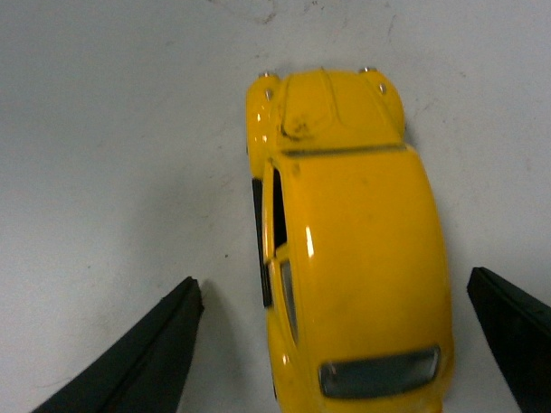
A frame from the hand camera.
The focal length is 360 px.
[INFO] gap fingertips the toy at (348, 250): 1.2 in
